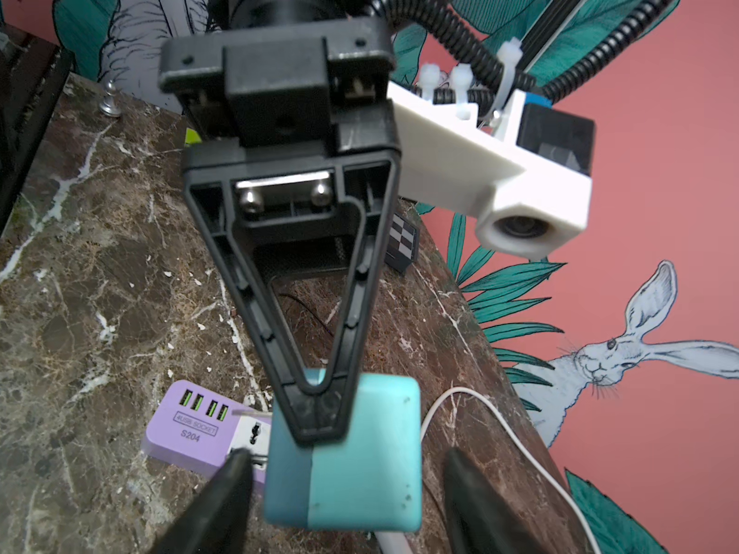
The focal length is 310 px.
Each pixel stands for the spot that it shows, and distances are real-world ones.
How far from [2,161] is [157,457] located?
0.314 m

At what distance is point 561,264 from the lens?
597mm

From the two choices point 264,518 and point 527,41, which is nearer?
point 264,518

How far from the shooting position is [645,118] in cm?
53.7

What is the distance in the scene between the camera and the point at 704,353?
45.8 cm

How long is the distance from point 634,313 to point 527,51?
20.10 inches

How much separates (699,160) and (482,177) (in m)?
0.565

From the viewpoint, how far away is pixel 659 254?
0.505 meters

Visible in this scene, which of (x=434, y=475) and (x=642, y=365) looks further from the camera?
(x=642, y=365)

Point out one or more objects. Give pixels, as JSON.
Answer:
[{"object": "teal charger block", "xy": [362, 456]}]

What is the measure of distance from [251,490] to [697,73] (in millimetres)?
736

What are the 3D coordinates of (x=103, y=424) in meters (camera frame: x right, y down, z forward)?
(-0.205, 0.106, 0.220)

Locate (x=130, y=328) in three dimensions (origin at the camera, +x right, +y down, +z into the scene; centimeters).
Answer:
(-22.3, 4.5, 27.0)

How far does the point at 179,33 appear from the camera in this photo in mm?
458

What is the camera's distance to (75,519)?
185 millimetres

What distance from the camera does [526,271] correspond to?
25.20 inches

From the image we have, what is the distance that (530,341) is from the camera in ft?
2.033

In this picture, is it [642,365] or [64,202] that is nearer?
[64,202]
